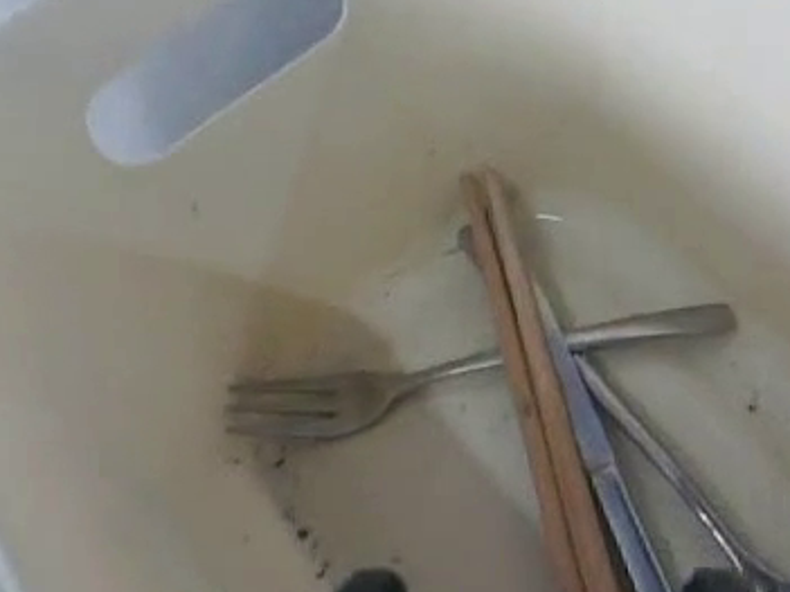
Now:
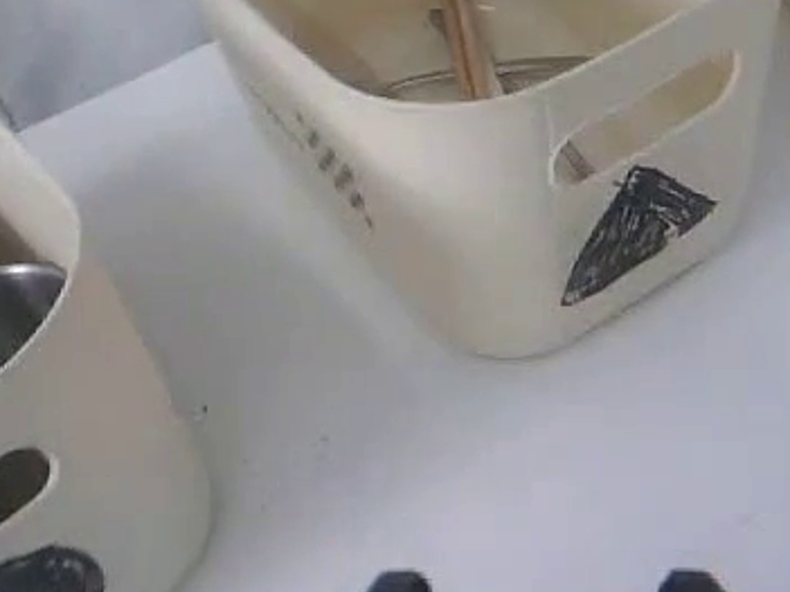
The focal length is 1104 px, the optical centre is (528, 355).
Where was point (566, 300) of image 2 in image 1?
out of view
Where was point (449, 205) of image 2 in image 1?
out of view
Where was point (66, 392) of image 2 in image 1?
out of view
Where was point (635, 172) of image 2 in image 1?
out of view
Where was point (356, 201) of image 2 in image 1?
out of view
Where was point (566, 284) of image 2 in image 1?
out of view
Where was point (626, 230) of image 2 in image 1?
out of view
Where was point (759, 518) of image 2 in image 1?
out of view
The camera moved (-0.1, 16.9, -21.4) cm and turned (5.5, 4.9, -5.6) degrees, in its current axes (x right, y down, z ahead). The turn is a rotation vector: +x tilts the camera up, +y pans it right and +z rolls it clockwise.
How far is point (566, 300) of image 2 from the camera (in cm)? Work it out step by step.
Same point in image 1: out of view, so can't triangulate
Depth ≈ 42.1 cm
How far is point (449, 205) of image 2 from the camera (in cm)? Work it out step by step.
Same point in image 1: out of view, so can't triangulate
Depth ≈ 36.9 cm
